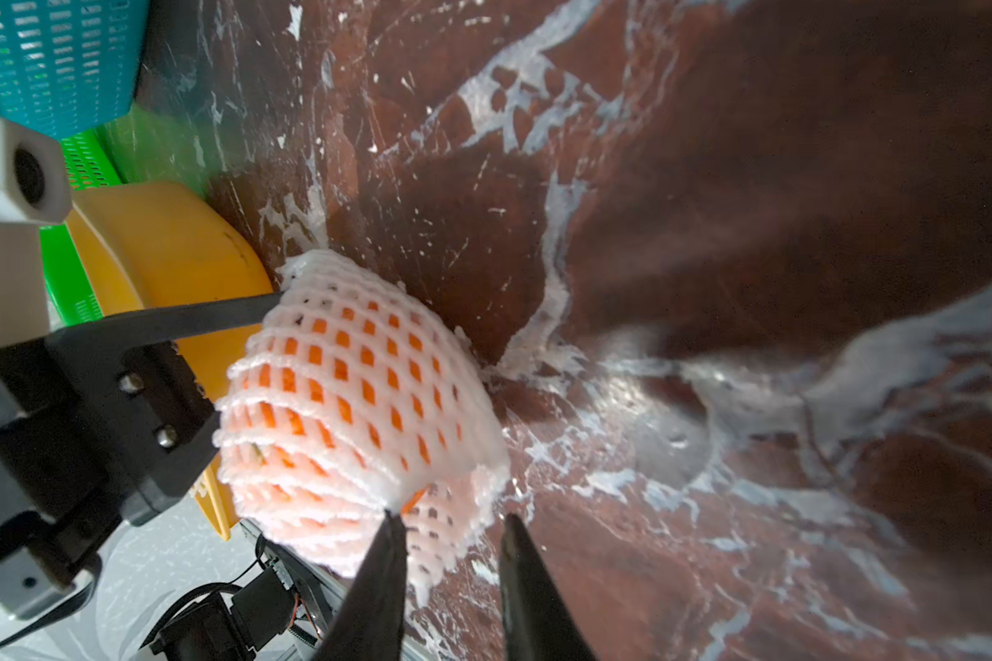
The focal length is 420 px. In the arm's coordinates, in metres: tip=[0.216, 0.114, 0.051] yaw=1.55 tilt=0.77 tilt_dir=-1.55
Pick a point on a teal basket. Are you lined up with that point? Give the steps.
Teal basket: at (5, 3)
Where the gripper would land if lowered vertically: (559, 418)
Gap right in the image ≈ -0.243 m
Gap up in the image ≈ 0.106 m
Image right, in the arm's axes = (cos(yaw), sin(yaw)) = (cos(1.55), sin(1.55)) = (0.021, 1.000)
Image up, in the arm's axes = (-sin(yaw), cos(yaw)) = (-1.000, 0.021)
Move = gap right · image right + gap up · image up = -0.243 · (0.021, 1.000) + 0.106 · (-1.000, 0.021) = (-0.111, -0.241) m
New position = tip + move = (0.216, 0.114) + (-0.111, -0.241) = (0.105, -0.127) m
Length of the move = √((-0.111)² + (-0.241)²) = 0.265 m
Lined up (within 0.02 m)? 0.265 ≥ 0.02, so no
